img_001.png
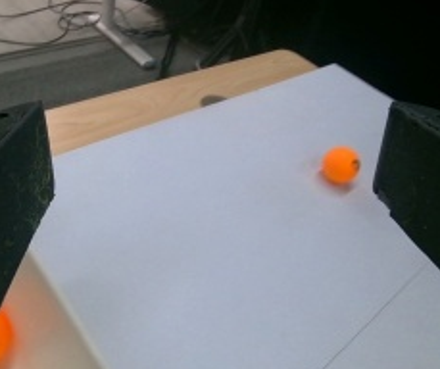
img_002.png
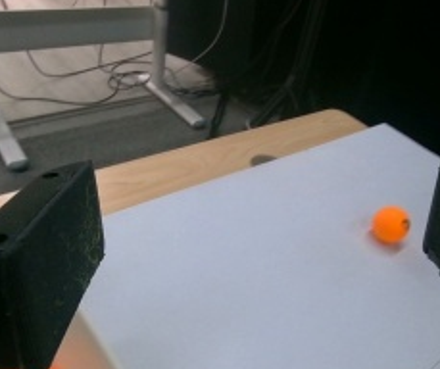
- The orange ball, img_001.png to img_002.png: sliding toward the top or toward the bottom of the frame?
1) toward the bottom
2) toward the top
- 1)
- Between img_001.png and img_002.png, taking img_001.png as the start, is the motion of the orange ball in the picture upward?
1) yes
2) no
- 2)
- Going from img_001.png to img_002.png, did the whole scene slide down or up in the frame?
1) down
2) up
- 1)
